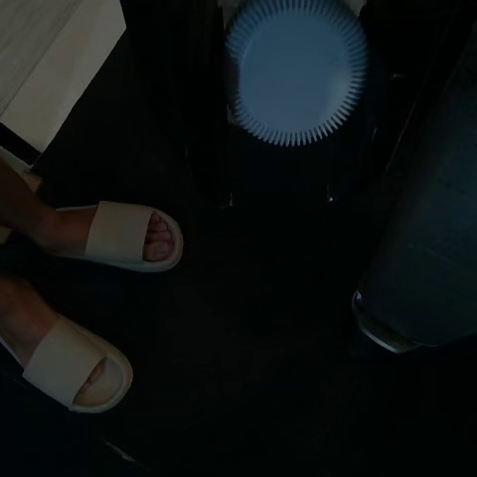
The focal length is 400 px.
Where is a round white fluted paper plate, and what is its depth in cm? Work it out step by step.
Position in the image: (296, 52)
Opposite edges: (230, 73), (366, 73)
Size in the image = 366 - 230 = 136 px
Actual size ≈ 2.5 cm
Depth = focal length * actual size / size in the image = 400 * 2.5 / 136 = 7.4 cm
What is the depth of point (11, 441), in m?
0.539
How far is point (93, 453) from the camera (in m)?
0.526
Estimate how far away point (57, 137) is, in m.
0.689
